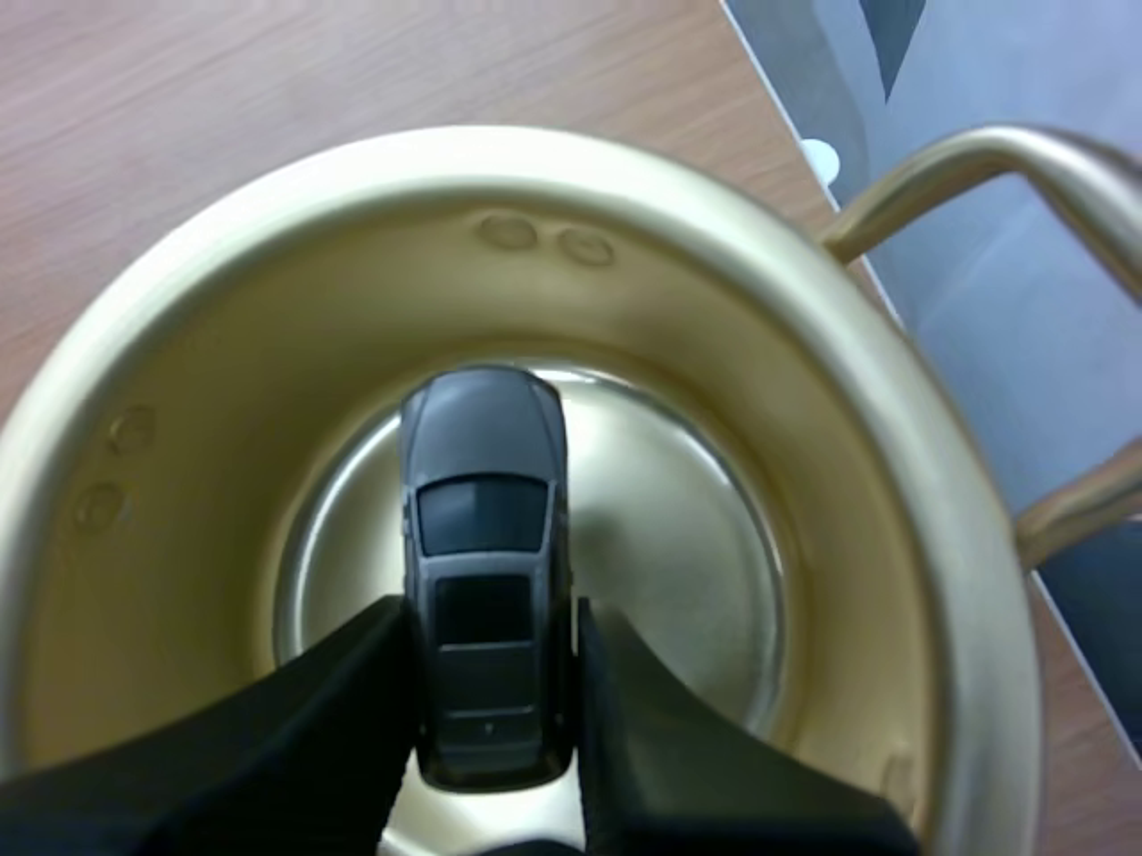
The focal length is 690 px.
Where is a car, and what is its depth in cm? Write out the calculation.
Pixel: (482, 427)
Edges: (481, 366), (493, 790)
Size in the image = √((493 − 481)² + (790 − 366)²) = 424 px
Real size ≈ 6.7 cm
Depth = focal length × real size ÷ size in the image = 690 × 6.7 ÷ 424 = 10.9 cm
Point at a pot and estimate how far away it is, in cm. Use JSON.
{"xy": [787, 512], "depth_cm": 14.6}
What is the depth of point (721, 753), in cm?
6.4
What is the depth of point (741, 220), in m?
0.10
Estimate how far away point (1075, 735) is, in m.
0.14
